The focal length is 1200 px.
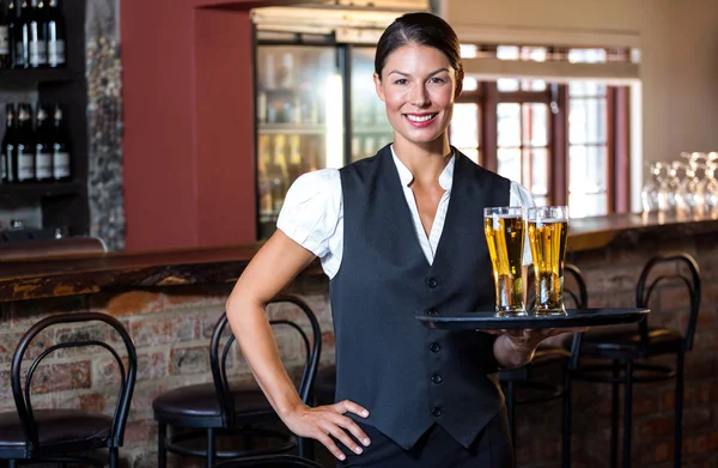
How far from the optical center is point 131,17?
5.21 m

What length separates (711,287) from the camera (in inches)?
191

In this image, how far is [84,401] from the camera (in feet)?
10.4

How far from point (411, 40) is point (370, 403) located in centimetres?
54

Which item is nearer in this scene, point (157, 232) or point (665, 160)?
point (157, 232)

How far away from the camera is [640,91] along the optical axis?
7914 mm

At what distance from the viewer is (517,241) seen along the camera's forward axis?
1710 mm

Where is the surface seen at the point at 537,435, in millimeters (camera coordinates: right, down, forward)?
(637, 716, 4262)

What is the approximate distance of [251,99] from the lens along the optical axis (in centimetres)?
541

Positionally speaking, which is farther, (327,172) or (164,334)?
(164,334)

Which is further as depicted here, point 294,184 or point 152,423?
point 152,423

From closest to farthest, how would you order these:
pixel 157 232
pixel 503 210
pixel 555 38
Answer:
pixel 503 210, pixel 157 232, pixel 555 38

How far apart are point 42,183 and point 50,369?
2239mm

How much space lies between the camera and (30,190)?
5.14 m

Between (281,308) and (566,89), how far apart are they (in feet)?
16.5

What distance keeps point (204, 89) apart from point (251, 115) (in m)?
0.29

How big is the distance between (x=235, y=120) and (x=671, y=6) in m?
3.97

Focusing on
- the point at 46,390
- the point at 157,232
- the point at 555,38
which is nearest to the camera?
the point at 46,390

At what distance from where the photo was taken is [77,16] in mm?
5242

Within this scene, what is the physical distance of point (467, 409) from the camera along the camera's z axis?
5.88 ft

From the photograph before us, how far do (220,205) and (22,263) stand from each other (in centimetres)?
199

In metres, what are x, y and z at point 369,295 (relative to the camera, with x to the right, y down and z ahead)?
(0.02, 0.09, 1.78)

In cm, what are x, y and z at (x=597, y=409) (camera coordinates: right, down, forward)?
(90, 66, 449)
